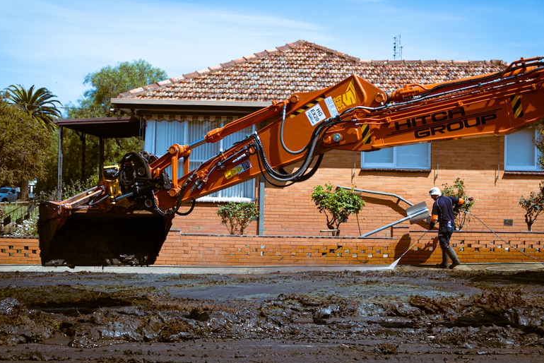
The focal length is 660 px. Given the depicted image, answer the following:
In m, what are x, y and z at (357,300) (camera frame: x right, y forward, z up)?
(1.41, 10.84, -1.96)

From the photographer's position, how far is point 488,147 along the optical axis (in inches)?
737

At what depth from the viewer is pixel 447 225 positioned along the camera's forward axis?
1484 centimetres

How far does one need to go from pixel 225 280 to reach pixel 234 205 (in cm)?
445

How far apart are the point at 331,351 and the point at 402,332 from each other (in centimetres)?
138

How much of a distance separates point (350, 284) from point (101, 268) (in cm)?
560

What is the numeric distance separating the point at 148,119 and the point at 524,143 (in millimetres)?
10764

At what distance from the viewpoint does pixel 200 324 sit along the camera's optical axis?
8.57m

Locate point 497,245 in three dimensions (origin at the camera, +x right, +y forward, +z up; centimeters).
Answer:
(532, 1559, -151)

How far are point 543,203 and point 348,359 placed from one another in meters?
9.77

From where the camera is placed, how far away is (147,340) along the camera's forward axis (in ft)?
26.1

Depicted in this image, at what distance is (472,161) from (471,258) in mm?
4050

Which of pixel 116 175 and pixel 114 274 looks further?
pixel 114 274

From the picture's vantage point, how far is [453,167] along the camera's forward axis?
1860 centimetres

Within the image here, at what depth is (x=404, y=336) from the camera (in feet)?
27.2

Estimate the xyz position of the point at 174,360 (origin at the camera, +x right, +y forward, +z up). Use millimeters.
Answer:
(-1044, 7094, -1925)

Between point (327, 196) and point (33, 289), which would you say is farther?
point (327, 196)

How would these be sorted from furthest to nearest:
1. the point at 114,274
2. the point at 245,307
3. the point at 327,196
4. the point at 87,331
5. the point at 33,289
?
the point at 327,196, the point at 114,274, the point at 33,289, the point at 245,307, the point at 87,331

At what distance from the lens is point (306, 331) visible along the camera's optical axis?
8.53 metres

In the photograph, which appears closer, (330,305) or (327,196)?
(330,305)

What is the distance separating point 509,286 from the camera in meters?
12.3

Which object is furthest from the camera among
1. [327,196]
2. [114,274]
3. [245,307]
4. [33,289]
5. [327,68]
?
[327,68]

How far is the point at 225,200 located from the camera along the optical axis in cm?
1815
